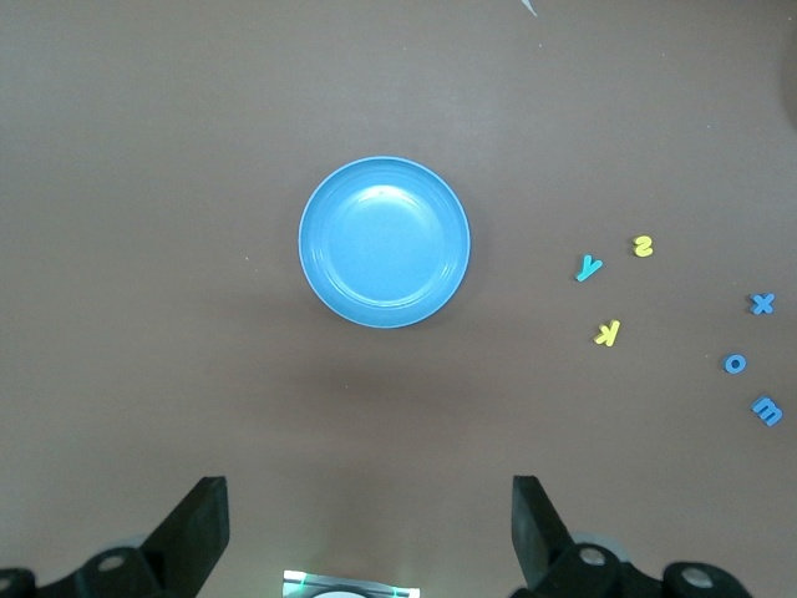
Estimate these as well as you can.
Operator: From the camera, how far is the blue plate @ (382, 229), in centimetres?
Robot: around 56.8 centimetres
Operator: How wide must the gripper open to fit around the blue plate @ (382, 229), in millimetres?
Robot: around 197 millimetres
